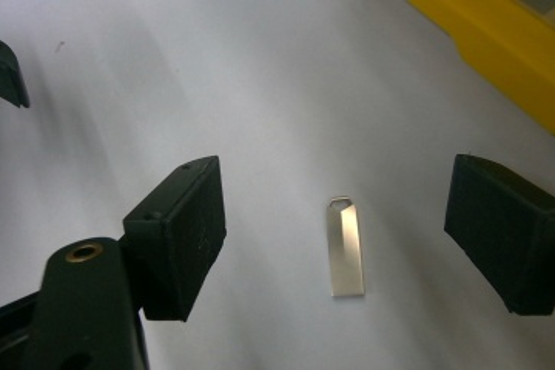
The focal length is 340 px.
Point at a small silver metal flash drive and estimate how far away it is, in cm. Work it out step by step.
Location: (346, 248)
Endpoints: (339, 197), (348, 295)
Apparent span = √((348 - 339)² + (295 - 197)²) = 98 px
True span ≈ 3.8 cm
Distance from the camera = focal length × true span / apparent span = 340 × 3.8 / 98 = 13.2 cm
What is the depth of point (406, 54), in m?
0.15
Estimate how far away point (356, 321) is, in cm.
12.3
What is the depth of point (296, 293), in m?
0.13
